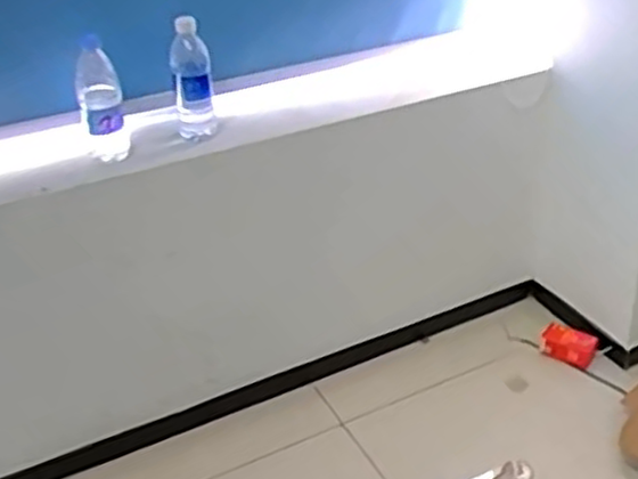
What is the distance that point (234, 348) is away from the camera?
1.55m

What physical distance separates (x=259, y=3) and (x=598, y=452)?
0.97 meters

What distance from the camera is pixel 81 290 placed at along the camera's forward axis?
4.373 feet

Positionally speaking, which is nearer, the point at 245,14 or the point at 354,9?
the point at 245,14

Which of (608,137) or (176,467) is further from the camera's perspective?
(608,137)

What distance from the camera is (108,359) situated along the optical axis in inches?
55.97

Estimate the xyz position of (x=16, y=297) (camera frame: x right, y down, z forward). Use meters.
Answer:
(-0.474, 0.090, 1.286)

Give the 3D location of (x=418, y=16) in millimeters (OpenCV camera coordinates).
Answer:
(199, -444, 1594)

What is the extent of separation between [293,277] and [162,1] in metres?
0.60

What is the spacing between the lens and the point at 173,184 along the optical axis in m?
1.35

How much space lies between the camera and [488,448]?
1.46 m

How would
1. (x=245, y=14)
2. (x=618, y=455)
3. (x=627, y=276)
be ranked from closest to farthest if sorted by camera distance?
(x=245, y=14) < (x=618, y=455) < (x=627, y=276)

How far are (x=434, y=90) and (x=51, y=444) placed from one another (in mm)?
933

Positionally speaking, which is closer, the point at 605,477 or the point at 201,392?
the point at 605,477

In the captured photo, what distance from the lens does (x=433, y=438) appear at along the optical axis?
1496mm

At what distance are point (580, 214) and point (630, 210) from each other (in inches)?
4.52

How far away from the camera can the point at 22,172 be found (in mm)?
1205

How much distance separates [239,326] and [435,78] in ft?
1.98

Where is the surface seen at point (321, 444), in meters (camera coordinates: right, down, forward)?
(0.005, 0.379, 1.492)

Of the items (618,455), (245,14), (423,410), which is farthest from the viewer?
(423,410)

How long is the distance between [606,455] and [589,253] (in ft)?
1.66

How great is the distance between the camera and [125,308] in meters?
1.40

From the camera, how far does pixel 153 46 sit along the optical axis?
133.3 cm
